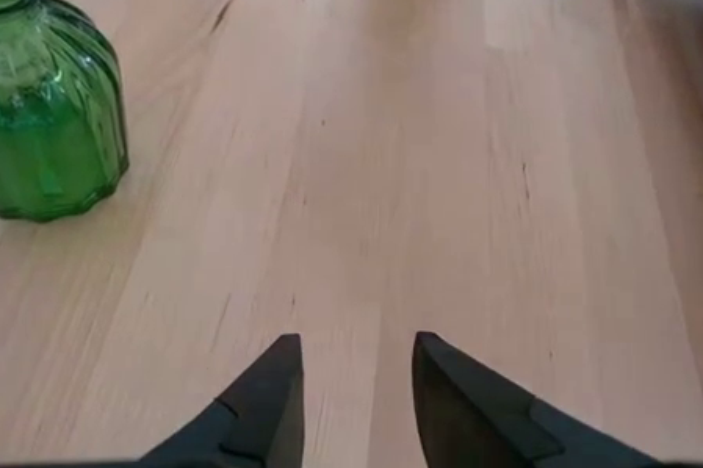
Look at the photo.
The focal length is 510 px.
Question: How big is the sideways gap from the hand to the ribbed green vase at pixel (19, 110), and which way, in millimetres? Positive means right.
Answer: -97

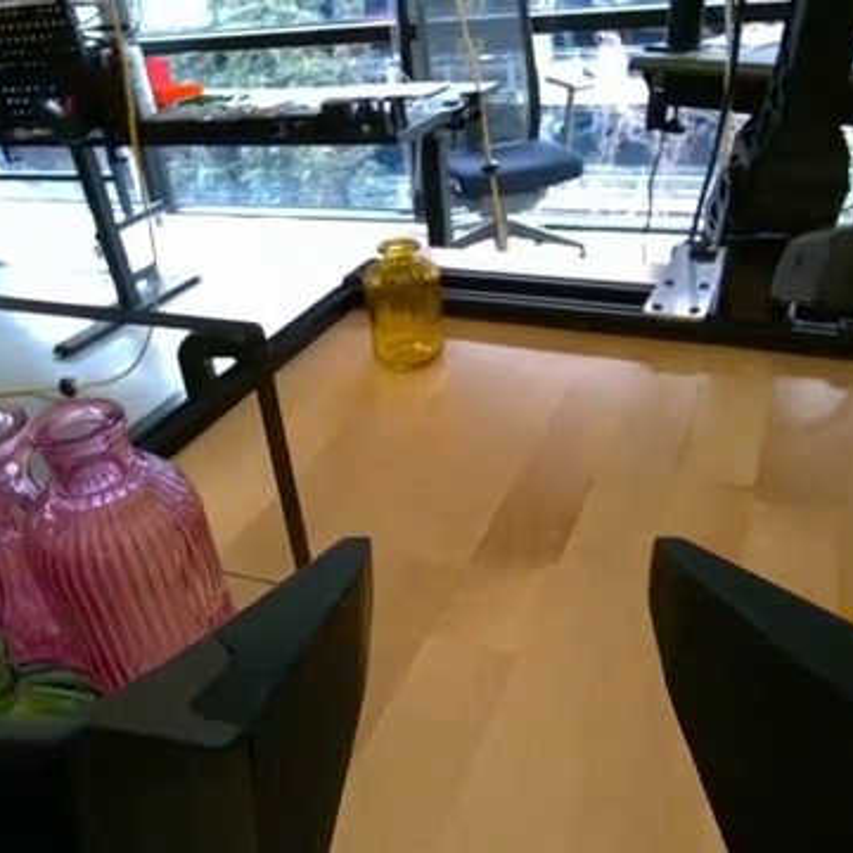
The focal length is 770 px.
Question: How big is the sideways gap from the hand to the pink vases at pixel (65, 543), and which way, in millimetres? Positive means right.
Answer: -137

